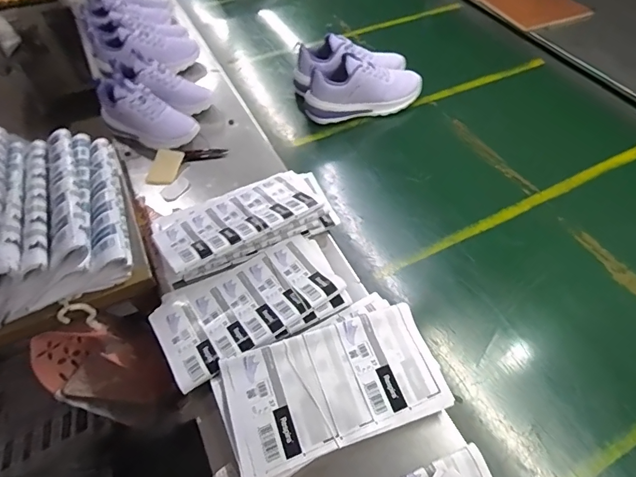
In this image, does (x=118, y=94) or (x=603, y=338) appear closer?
(x=603, y=338)

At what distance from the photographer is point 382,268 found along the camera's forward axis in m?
0.650

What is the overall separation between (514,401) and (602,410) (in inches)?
4.45

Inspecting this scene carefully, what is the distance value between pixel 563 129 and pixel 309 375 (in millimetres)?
828

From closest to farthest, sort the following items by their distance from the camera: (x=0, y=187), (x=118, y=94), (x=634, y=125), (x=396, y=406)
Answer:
(x=396, y=406) < (x=0, y=187) < (x=118, y=94) < (x=634, y=125)

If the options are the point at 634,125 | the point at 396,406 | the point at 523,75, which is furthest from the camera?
the point at 523,75

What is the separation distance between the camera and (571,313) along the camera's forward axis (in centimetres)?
58.7

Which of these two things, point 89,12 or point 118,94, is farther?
point 89,12

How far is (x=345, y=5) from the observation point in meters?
1.386

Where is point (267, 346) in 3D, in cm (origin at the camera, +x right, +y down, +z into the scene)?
(-6.1, 13.3, 51.5)

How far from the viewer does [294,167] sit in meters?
0.855

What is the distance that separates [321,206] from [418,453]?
0.360m

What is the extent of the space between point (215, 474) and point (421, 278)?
1.242 ft

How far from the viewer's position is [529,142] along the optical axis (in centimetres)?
93.3

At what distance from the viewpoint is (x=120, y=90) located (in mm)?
775

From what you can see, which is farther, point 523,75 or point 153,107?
point 523,75

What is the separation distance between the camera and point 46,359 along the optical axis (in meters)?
0.681

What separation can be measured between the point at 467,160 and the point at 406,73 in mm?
245

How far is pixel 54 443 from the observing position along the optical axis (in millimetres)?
830

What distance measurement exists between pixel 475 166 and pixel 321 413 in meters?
0.558

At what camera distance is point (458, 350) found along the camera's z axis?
563mm

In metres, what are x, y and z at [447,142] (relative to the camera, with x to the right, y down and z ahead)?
(0.262, -0.193, 0.823)

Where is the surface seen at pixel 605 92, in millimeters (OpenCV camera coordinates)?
(668, -339, 923)
